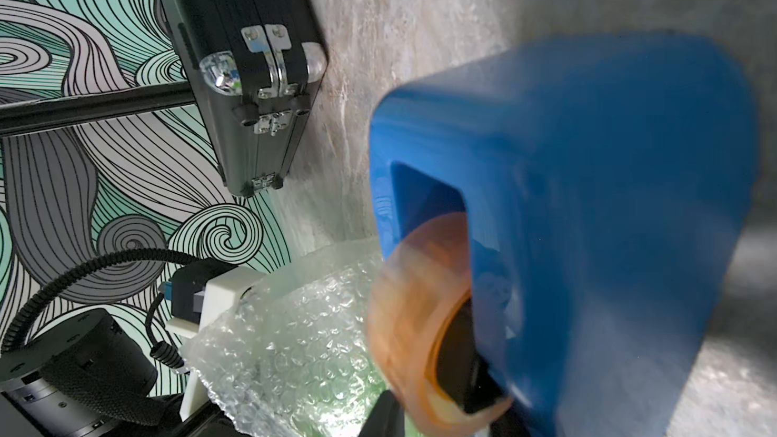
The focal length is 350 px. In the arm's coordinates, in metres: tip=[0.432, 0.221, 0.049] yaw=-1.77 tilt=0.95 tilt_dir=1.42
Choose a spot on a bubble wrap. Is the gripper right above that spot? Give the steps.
Bubble wrap: pixel (281, 361)
Where the gripper would land: (548, 331)
Error right in the picture ~ -0.096 m
Error up in the picture ~ -0.059 m
Picture right, in the arm's axes = (cos(yaw), sin(yaw)) = (cos(-1.77), sin(-1.77)) = (-0.198, -0.980)
Picture up, in the arm's axes = (-sin(yaw), cos(yaw)) = (0.980, -0.198)
Move = error right * picture right + error up * picture up = -0.096 * (-0.198, -0.980) + (-0.059) * (0.980, -0.198) = (-0.039, 0.106) m
Goal = tip + move = (0.432, 0.221) + (-0.039, 0.106) = (0.393, 0.327) m
Length of the move = sqrt((-0.039)**2 + 0.106**2) = 0.113 m
Lined up (within 0.02 m)? 0.113 >= 0.02, so no
